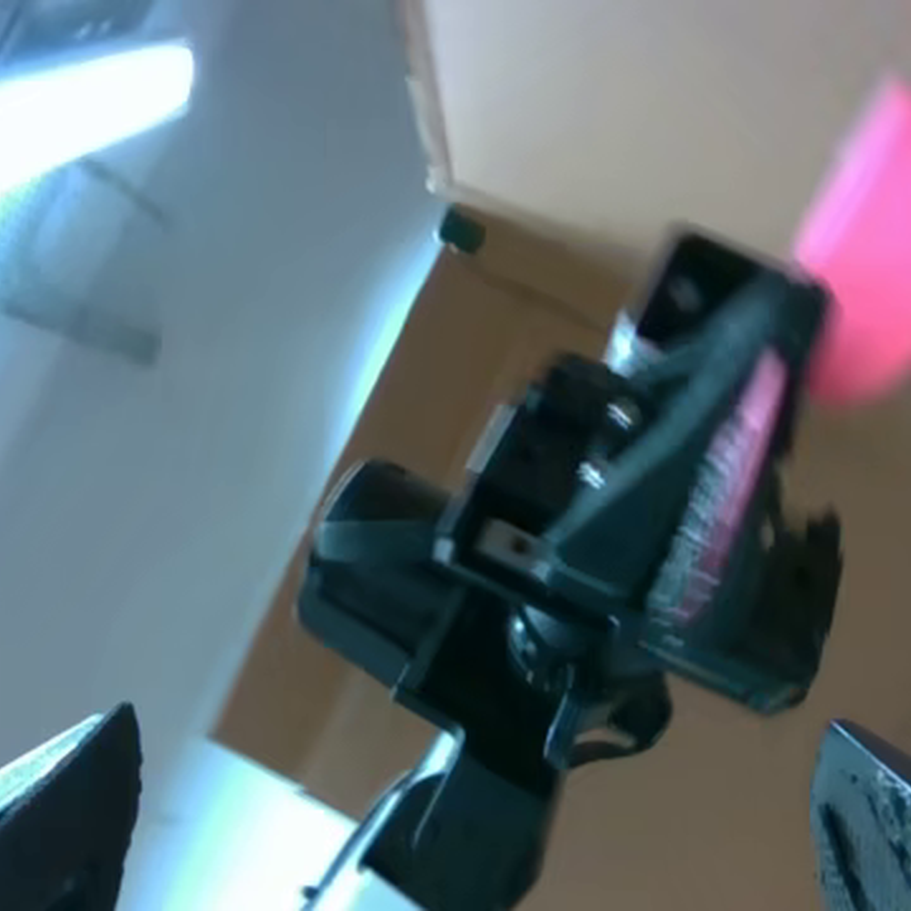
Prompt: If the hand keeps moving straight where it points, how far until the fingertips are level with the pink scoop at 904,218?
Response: Along the tool axis, the pink scoop at 904,218 sits beyond the tool tip by 0.097m.

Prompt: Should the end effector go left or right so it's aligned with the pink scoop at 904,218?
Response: For alignment with the pink scoop at 904,218, the direction of travel is right.

